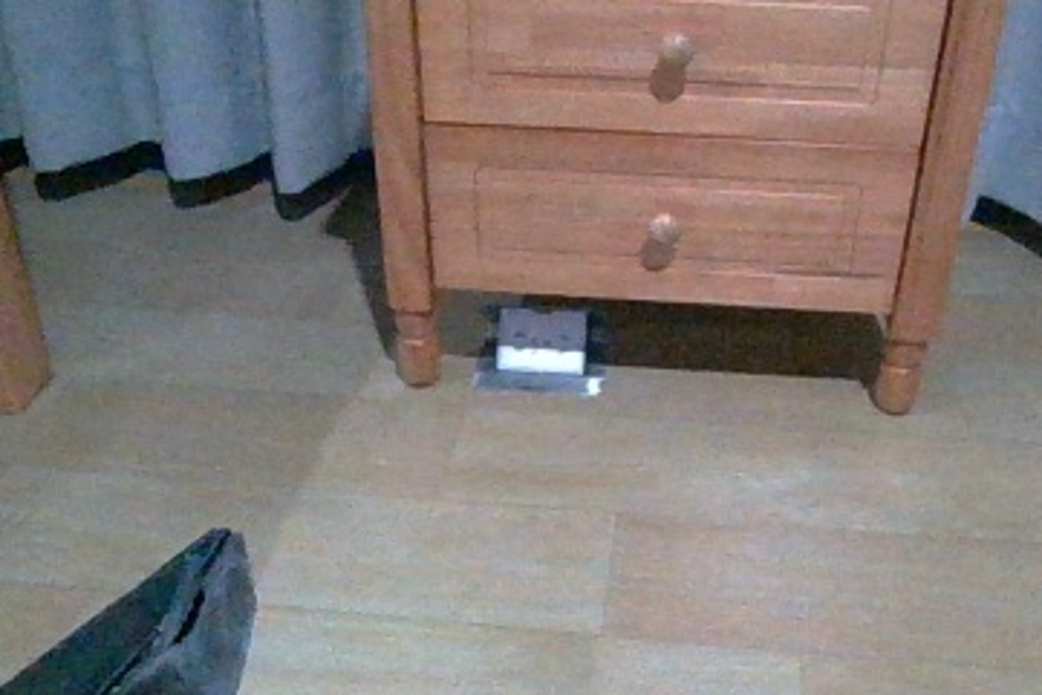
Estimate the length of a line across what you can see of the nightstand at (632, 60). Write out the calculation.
Real size: about 43.0 cm
Endpoints: (371, 46), (987, 80)
Size in the image = sqrt((987 - 371)^2 + (80 - 46)^2) = 617 px
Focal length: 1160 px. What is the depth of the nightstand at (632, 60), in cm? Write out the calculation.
Distance = focal length * real size / size in the image = 1160 * 43.0 / 617 = 80.8 cm
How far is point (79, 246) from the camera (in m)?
1.248
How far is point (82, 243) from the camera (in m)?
1.248
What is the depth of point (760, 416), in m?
0.984
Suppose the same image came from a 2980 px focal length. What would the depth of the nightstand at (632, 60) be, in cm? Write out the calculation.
Distance = focal length * real size / size in the image = 2980 * 43.0 / 617 = 207.7 cm
